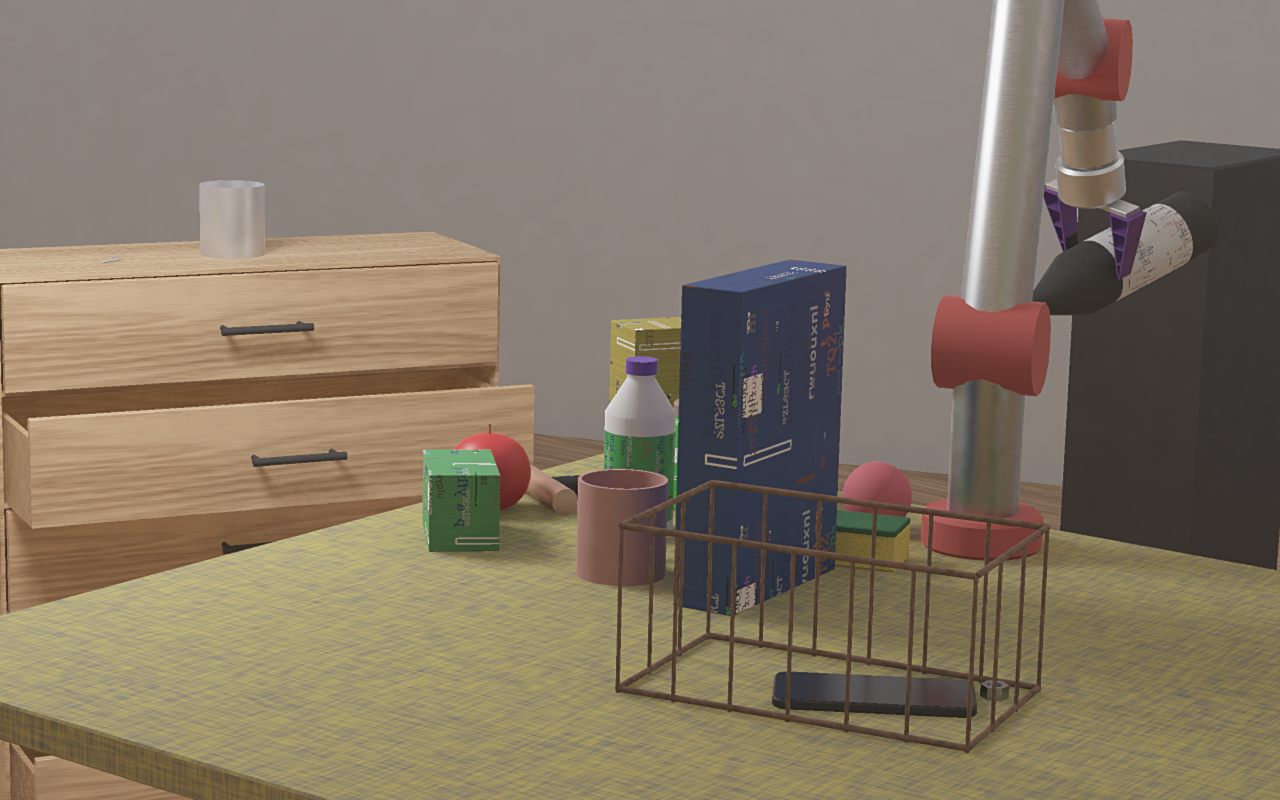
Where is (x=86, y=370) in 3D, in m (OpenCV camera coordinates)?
(-0.727, -0.039, 3.539)

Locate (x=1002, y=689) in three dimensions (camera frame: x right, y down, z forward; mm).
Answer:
(279, 223, 2071)

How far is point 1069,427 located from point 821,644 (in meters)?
1.925

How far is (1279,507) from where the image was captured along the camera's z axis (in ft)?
13.908

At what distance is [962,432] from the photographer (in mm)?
2500

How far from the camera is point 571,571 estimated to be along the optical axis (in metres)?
2.418

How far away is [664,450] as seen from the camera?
252.6 cm

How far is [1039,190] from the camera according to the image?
2495 millimetres

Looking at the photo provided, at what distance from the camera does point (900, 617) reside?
7.535 ft

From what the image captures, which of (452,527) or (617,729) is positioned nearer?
(617,729)

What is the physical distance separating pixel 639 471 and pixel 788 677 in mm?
463

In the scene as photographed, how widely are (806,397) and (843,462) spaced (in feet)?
11.928

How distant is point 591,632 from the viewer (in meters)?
2.230

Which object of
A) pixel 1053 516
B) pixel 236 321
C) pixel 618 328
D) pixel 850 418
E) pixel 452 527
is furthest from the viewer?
pixel 850 418

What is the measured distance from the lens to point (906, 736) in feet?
6.457

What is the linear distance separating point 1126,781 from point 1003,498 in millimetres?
631

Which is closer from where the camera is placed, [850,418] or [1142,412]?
[1142,412]

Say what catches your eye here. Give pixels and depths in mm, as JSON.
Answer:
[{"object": "mug", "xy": [601, 521], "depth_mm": 2367}, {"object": "nut", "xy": [1000, 691], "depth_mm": 2071}]
